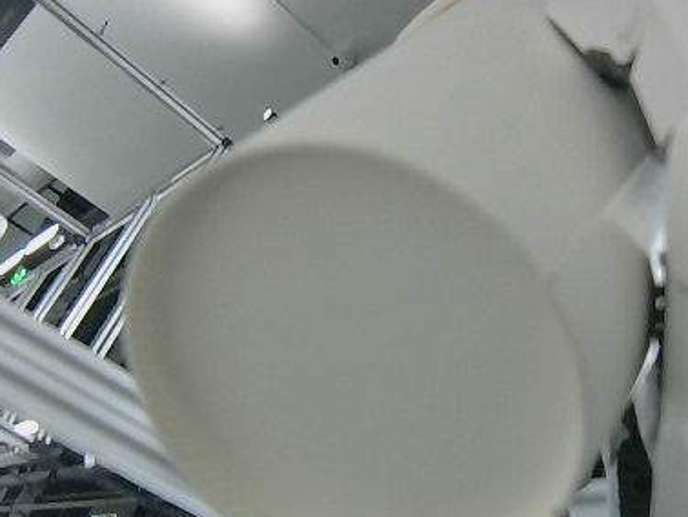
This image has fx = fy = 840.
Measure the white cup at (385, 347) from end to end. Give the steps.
Physical size ~ 7.5 cm
Edges: (195, 486), (633, 169)
Apparent size = sqrt((633 - 195)**2 + (486 - 169)**2) = 541 px
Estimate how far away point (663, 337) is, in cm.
10.8
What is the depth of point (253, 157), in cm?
9.6
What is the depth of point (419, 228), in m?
0.092
